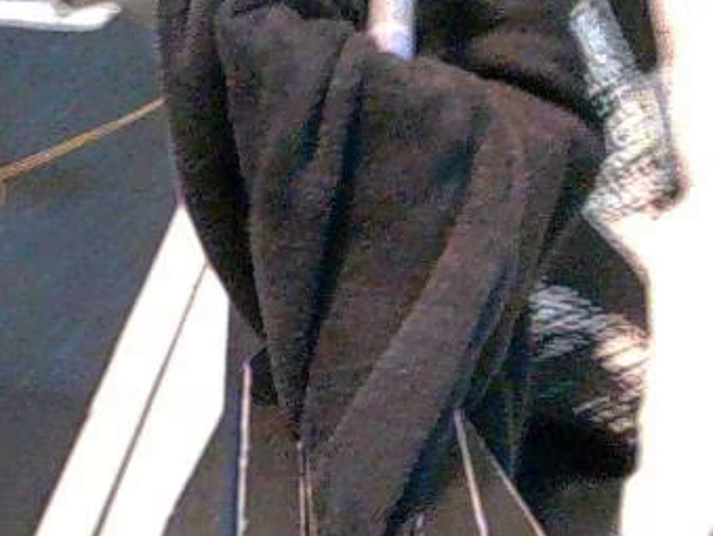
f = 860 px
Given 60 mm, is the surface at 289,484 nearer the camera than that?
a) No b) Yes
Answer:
a)
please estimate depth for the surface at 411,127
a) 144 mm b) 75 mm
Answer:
b)
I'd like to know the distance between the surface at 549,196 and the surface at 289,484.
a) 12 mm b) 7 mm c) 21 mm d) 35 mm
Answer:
d)
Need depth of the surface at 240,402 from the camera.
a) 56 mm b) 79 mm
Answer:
b)
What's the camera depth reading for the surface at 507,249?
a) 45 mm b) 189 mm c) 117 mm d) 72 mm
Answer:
d)
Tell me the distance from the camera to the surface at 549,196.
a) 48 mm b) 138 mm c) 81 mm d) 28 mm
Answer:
c)
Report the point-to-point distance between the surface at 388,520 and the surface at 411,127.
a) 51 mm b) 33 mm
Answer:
b)
